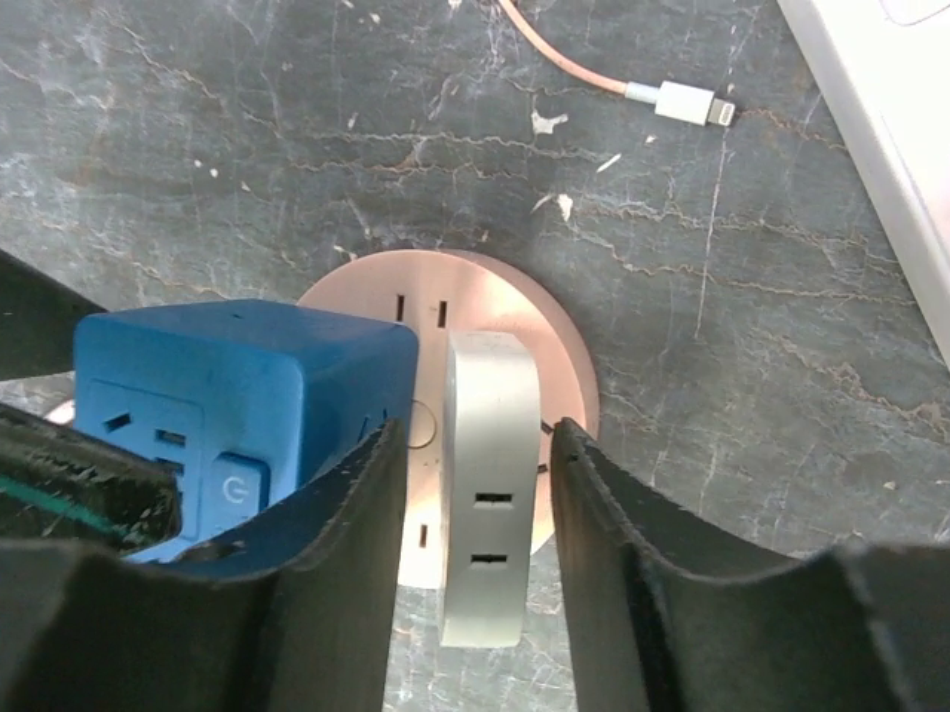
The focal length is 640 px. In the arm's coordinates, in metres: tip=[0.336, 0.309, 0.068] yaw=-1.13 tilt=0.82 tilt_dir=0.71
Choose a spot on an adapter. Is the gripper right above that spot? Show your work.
Adapter: pixel (236, 389)
Where the gripper would land: (478, 430)
Gap right in the picture ≈ -0.041 m
Gap up in the picture ≈ 0.012 m
Picture right, in the arm's axes = (cos(yaw), sin(yaw)) = (cos(-1.13), sin(-1.13)) = (0.427, -0.904)
Picture up, in the arm's axes = (-sin(yaw), cos(yaw)) = (0.904, 0.427)
Move = gap right × picture right + gap up × picture up = -0.041 × (0.427, -0.904) + 0.012 × (0.904, 0.427) = (-0.007, 0.042) m
Goal = tip + move = (0.336, 0.309) + (-0.007, 0.042) = (0.329, 0.351) m
Length of the move = √((-0.007)² + 0.042²) = 0.043 m
Lined up (within 0.02 m)? 0.043 ≥ 0.02, so no
